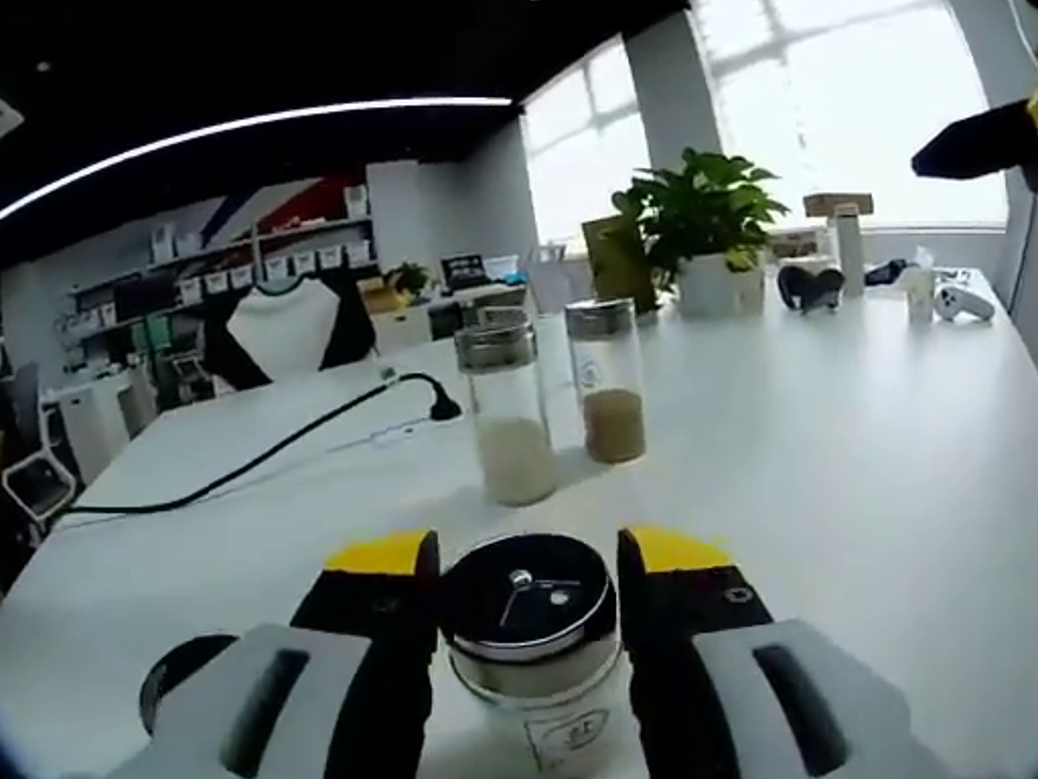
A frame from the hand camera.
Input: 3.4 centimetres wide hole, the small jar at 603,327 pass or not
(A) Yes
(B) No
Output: (B) No
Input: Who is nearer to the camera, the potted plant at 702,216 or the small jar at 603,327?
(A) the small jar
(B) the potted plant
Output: (A) the small jar
